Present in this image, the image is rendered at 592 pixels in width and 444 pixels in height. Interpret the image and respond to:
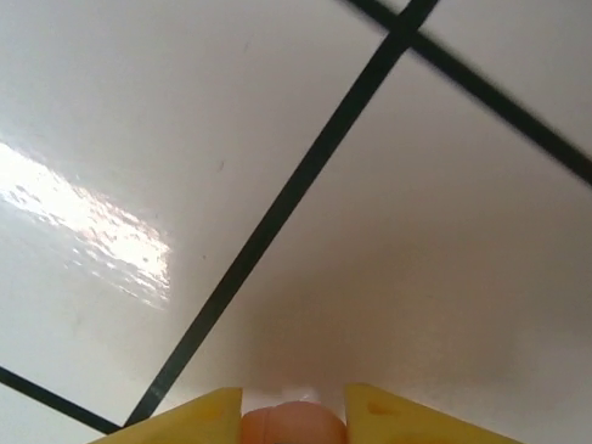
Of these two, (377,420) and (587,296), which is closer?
(377,420)

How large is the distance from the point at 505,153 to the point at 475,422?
59 millimetres

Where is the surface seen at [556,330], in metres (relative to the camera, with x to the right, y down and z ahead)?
(0.053, 0.022, 0.098)

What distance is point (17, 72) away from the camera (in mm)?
80

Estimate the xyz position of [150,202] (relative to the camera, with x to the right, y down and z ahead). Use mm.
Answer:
(-27, -4, 88)

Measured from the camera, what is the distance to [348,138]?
0.085m

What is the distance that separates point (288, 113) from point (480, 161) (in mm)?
35

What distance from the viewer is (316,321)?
3.78 inches

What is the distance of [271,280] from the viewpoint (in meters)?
0.093

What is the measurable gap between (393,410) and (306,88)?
0.055 metres

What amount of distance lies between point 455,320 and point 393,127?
4.1 centimetres

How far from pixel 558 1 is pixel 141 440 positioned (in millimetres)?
94

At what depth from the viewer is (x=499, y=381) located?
10.1cm

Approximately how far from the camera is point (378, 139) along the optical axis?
8.5 cm

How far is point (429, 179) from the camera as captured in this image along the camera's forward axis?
3.43 inches

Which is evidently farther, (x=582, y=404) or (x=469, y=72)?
(x=582, y=404)

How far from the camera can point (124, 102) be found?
0.268 ft

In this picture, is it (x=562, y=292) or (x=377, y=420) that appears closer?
(x=377, y=420)

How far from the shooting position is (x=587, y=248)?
9.2 centimetres

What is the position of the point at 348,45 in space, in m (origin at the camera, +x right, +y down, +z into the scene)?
(0.009, -0.029, 0.080)

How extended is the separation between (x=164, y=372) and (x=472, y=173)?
7.3 cm
